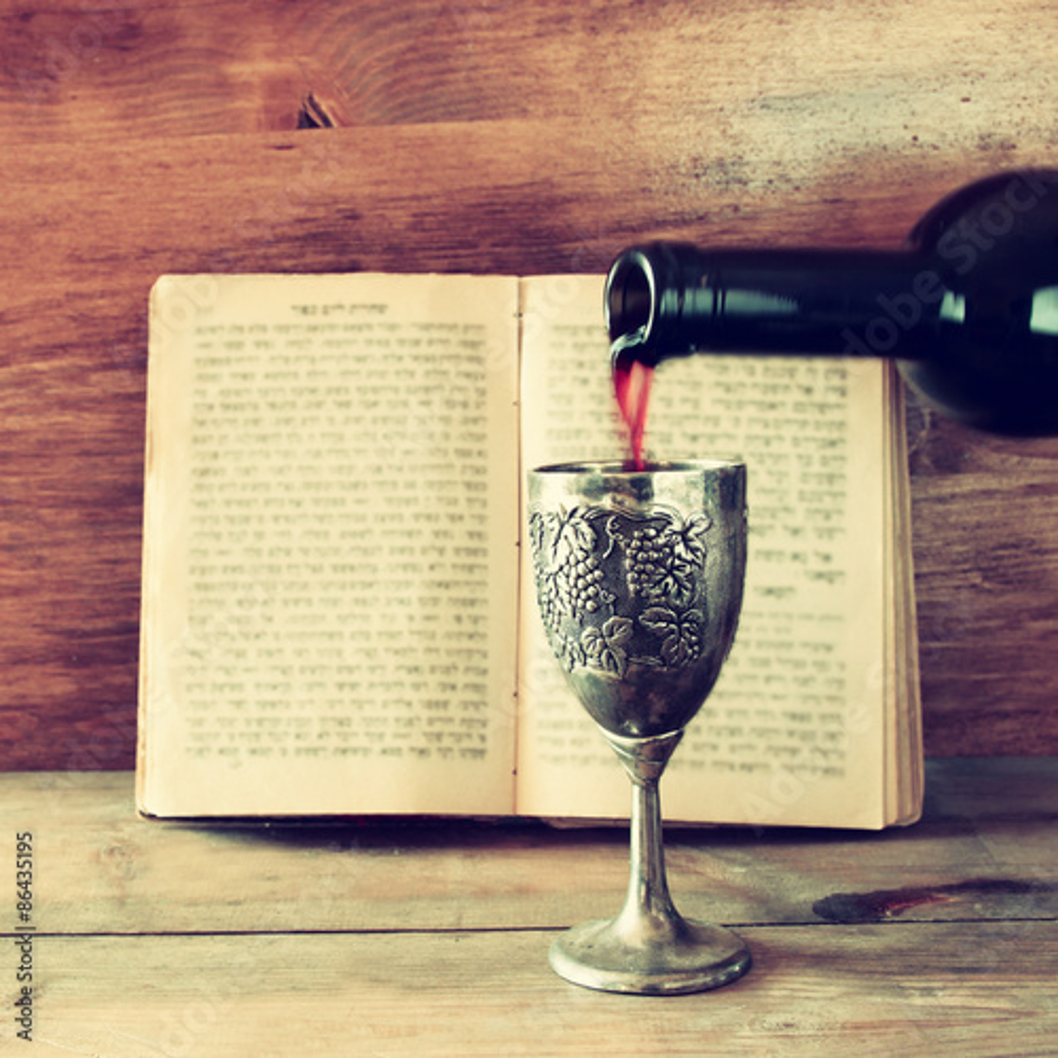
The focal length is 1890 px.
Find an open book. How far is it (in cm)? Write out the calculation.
Position in the image: (430, 566)
Endpoints: (151, 508), (913, 623)
Span in pixels = sqrt((913 - 151)^2 + (623 - 508)^2) = 771 px
True span ≈ 24.9 cm
Distance = focal length * true span / span in pixels = 1890 * 24.9 / 771 = 61.0 cm
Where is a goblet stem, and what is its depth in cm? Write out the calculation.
Position in the image: (648, 908)
Endpoints: (642, 739), (652, 993)
Span in pixels = sqrt((652 - 642)^2 + (993 - 739)^2) = 254 px
True span ≈ 6.7 cm
Distance = focal length * true span / span in pixels = 1890 * 6.7 / 254 = 49.9 cm
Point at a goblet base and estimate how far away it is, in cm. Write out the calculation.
Position in the image: (650, 959)
Endpoints: (551, 957), (750, 959)
Span in pixels = sqrt((750 - 551)^2 + (959 - 957)^2) = 199 px
True span ≈ 5.2 cm
Distance = focal length * true span / span in pixels = 1890 * 5.2 / 199 = 49.4 cm
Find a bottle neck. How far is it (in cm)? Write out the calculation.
Position in the image: (775, 303)
Endpoints: (606, 299), (944, 303)
Span in pixels = sqrt((944 - 606)^2 + (303 - 299)^2) = 338 px
True span ≈ 9.4 cm
Distance = focal length * true span / span in pixels = 1890 * 9.4 / 338 = 52.6 cm
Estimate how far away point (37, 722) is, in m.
0.684
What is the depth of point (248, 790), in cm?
60.3
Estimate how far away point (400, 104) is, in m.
0.679
